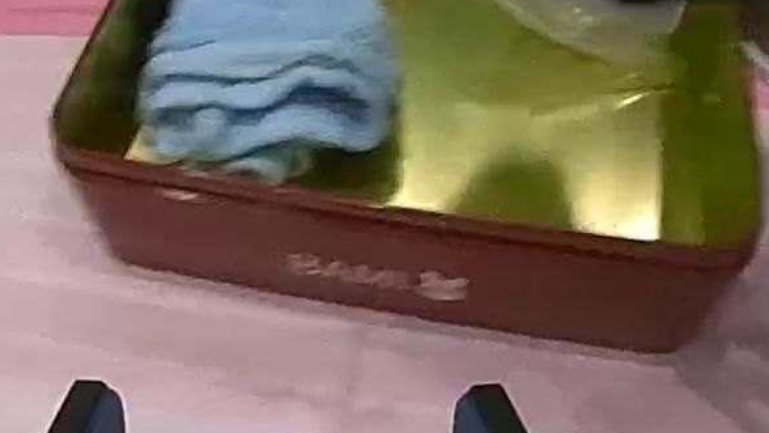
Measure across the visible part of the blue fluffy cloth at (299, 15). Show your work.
True size ≈ 6.8 cm
Edges: (157, 34), (381, 5)
Size in pixels = √((381 − 157)² + (34 − 5)²) = 226 px
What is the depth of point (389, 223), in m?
0.173
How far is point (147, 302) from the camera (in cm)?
21.9
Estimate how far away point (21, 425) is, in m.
0.200
